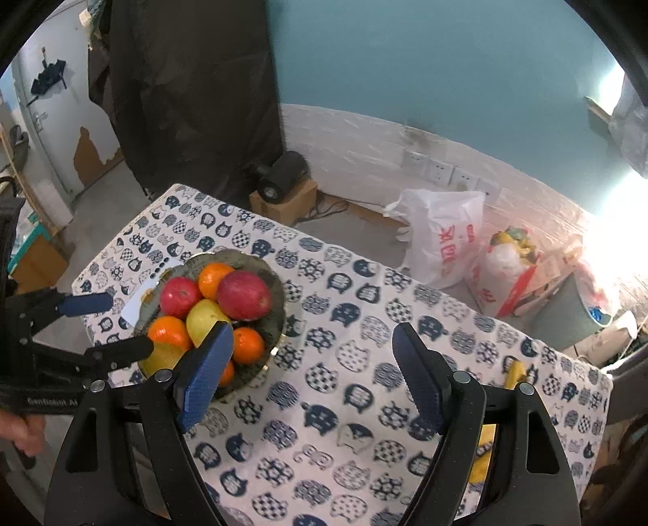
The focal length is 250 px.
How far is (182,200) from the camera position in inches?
21.55

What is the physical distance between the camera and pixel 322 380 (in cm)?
27.5

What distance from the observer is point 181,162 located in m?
0.646

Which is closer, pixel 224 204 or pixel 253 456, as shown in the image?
pixel 253 456

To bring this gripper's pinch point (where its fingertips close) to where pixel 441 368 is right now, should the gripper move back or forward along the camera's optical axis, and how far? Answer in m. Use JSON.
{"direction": "back", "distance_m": 0.054}

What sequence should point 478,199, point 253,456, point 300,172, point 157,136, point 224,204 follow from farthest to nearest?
point 300,172, point 478,199, point 157,136, point 224,204, point 253,456

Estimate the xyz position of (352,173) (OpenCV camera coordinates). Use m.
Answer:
(0.151, -0.340, 0.905)

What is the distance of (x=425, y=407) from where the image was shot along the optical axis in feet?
0.236

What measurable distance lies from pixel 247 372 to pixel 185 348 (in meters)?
0.091

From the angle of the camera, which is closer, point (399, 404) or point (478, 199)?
point (399, 404)

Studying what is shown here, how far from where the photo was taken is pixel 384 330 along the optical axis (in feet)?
1.032

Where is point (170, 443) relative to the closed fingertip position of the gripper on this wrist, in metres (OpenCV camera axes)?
(-0.040, 0.013, -0.084)

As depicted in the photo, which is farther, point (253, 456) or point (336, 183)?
point (336, 183)

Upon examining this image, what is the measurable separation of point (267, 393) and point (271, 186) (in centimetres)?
74.8

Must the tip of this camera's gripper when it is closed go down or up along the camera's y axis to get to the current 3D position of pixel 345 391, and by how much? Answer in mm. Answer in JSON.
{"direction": "down", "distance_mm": 119}

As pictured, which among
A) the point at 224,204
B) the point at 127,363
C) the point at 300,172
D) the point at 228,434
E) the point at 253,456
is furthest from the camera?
the point at 300,172

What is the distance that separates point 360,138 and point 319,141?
6.96 inches

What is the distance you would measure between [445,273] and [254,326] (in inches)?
24.73

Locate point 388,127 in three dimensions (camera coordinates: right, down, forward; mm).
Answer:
(242, -434, 693)

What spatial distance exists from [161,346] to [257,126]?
83.0 centimetres

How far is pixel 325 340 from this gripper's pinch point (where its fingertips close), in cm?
19.3

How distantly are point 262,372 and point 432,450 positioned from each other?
0.251 meters

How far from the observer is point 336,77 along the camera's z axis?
2.147 feet

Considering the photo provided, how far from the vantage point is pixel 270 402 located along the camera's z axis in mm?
267

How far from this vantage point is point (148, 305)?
13.64 inches

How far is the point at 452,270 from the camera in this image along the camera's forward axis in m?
0.714

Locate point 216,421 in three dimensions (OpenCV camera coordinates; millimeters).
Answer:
(-126, 206, 257)
